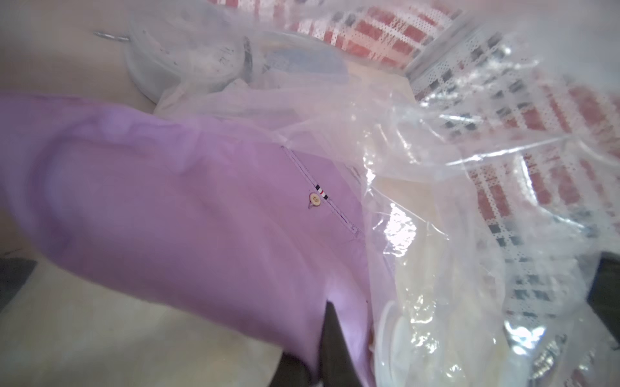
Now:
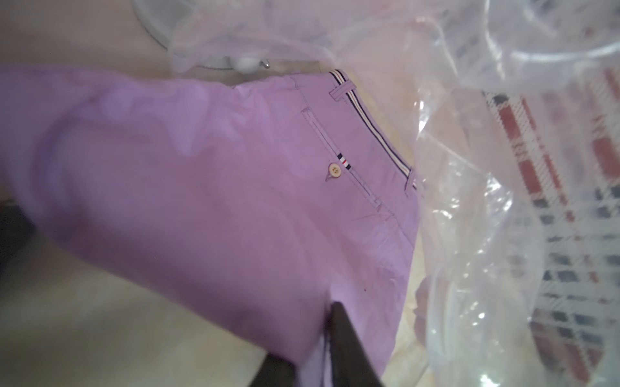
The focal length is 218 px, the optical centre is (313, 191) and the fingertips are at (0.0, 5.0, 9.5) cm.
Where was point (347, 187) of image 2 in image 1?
[327, 215]
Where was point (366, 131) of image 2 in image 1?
[337, 168]
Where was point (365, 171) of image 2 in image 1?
[340, 201]
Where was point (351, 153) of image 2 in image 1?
[326, 185]
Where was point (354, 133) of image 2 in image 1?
[326, 170]
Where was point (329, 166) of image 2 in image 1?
[310, 195]
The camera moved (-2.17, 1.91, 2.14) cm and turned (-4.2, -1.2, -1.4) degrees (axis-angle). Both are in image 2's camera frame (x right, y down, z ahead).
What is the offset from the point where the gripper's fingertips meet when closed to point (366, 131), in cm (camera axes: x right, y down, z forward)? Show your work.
Match in image 1: (337, 168)
Lens distortion: small, but non-square pixels can throw off triangulation
Depth by eye ≈ 28.0 cm
Right of the camera ≈ 6.8 cm
Down from the camera ≈ -7.2 cm
Offset = (right, down, depth) - fingertips = (6.8, -7.2, 28.0) - (0.0, 5.0, 9.5) = (6.8, -12.2, 18.5) cm
Between the fingers? no
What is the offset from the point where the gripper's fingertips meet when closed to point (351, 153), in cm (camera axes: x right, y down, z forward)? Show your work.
Match in image 1: (326, 185)
Lens distortion: small
Without the rotation = (326, 185) rotated by (4.2, 1.2, 1.4) degrees = (331, 169)
Shift in x = 331 - 351 = -20 px
Pixels from centre = 331 - 313 = 18 px
Depth = (focal length * move right - pixels from centre * move ahead) / shift = (218 * (-2.17) - 18 * 2.14) / (-20) = (-473.06 - 38.52) / (-20) = -511.58 / (-20) = 25.6 cm
Right of the camera ≈ 4.4 cm
Down from the camera ≈ -4.2 cm
Offset = (right, down, depth) - fingertips = (4.4, -4.2, 25.6) - (0.0, 5.0, 9.5) = (4.4, -9.2, 16.1) cm
Between the fingers? no
